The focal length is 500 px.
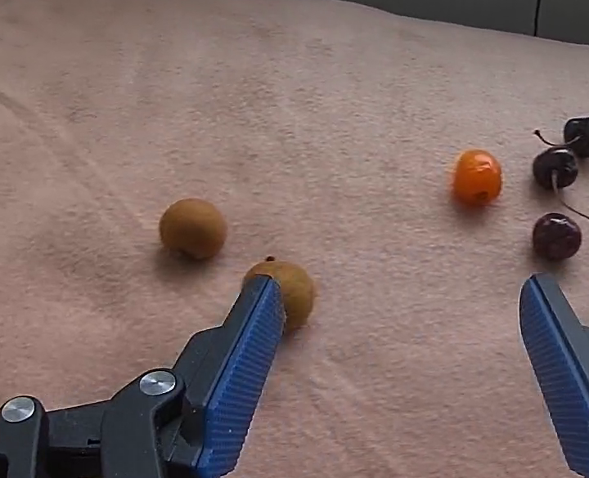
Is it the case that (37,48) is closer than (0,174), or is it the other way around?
(0,174)

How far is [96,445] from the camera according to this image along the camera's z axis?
7.6 cm

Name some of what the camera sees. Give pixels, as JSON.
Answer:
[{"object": "brown longan", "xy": [290, 291]}]

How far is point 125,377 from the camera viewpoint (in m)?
0.177

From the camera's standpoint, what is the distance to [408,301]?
0.203 meters

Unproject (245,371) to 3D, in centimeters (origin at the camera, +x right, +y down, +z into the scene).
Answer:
(-1.0, 2.6, 9.6)

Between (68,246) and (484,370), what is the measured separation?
180mm

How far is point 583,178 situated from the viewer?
0.817ft

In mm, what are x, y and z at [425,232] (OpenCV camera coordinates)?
(60, -3, 225)

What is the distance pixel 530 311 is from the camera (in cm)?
10.4

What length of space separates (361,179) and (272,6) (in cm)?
17.3

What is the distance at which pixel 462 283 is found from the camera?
0.686 feet

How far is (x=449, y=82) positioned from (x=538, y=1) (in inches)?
9.92

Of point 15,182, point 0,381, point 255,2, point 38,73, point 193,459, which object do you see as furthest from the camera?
point 255,2

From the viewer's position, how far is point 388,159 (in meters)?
0.252

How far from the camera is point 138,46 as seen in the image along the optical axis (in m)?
0.299

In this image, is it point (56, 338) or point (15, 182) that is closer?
point (56, 338)

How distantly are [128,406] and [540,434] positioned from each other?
5.98 inches
